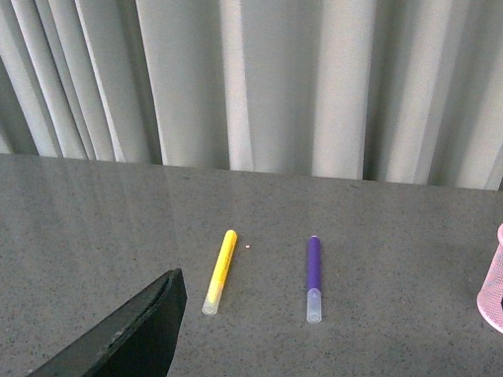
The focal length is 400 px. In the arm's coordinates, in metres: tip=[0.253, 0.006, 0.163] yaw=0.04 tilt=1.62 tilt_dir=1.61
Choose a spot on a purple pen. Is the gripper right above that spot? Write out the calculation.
Purple pen: at (313, 276)
Where the gripper would land: below the image
Error right in the image ≈ 0.009 m
Error up in the image ≈ 0.283 m
Image right, in the arm's axes = (cos(yaw), sin(yaw)) = (cos(0.04), sin(0.04)) = (0.999, 0.040)
Image up, in the arm's axes = (-sin(yaw), cos(yaw)) = (-0.040, 0.999)
Move = error right × image right + error up × image up = 0.009 × (0.999, 0.040) + 0.283 × (-0.040, 0.999) = (-0.002, 0.283) m
New position = tip + move = (0.253, 0.006) + (-0.002, 0.283) = (0.251, 0.289) m
Length of the move = √((-0.002)² + 0.283²) = 0.283 m
Lined up (within 0.02 m)? 0.283 ≥ 0.02, so no
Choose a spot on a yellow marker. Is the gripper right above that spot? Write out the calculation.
Yellow marker: at (220, 271)
Where the gripper would land: below the image
Error right in the image ≈ -0.097 m
Error up in the image ≈ 0.286 m
Image right, in the arm's axes = (cos(yaw), sin(yaw)) = (cos(0.04), sin(0.04)) = (0.999, 0.040)
Image up, in the arm's axes = (-sin(yaw), cos(yaw)) = (-0.040, 0.999)
Move = error right × image right + error up × image up = -0.097 × (0.999, 0.040) + 0.286 × (-0.040, 0.999) = (-0.108, 0.282) m
New position = tip + move = (0.253, 0.006) + (-0.108, 0.282) = (0.145, 0.288) m
Length of the move = √((-0.108)² + 0.282²) = 0.302 m
Lined up (within 0.02 m)? 0.302 ≥ 0.02, so no
